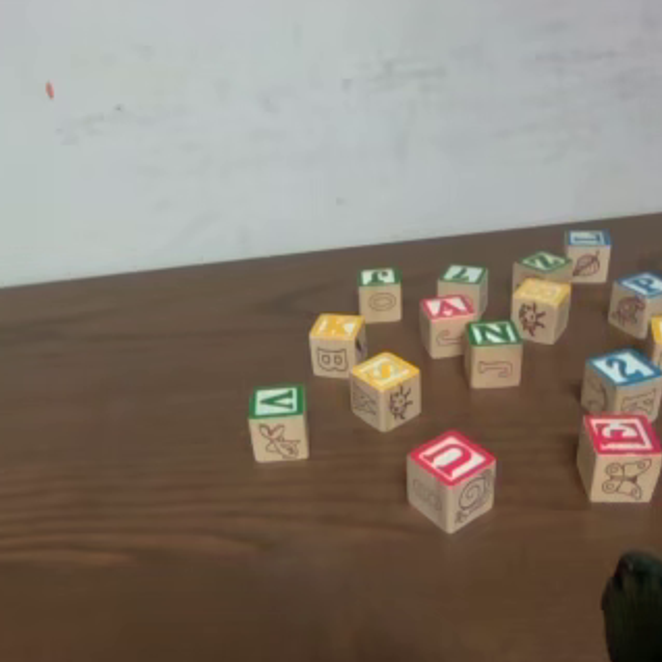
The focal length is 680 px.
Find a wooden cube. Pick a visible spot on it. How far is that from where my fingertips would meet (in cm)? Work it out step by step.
Where the fingertips would meet: at (268, 592), depth ≈ 9.5 cm
Wooden cube: at (451, 465), depth ≈ 31.0 cm
Forward = object depth - fingertip depth = 31.0 - 9.5 = 21.5 cm
Right of the fingertips ≈ 8.2 cm
Down from the fingertips ≈ 1.8 cm
Total distance = sqrt(forward^2 + right^2 + down^2) = sqrt(21.5^2 + 8.2^2 + 1.8^2) = 23.1 cm
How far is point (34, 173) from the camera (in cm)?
58.8
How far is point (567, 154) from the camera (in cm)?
57.6
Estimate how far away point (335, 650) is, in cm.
27.1
